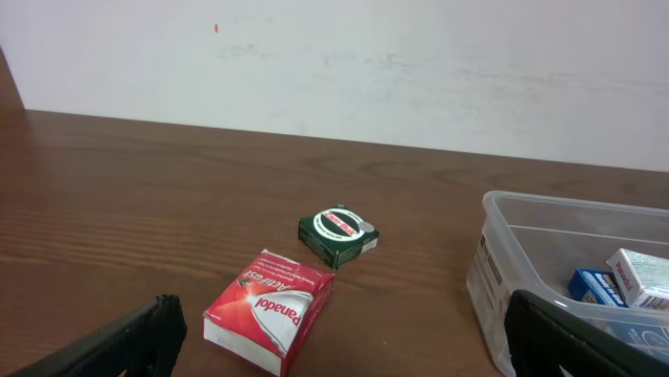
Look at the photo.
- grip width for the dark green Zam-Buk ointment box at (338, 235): 6.2 centimetres.
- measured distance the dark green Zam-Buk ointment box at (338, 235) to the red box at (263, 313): 12.2 centimetres.
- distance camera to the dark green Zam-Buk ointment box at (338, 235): 34.7 centimetres.
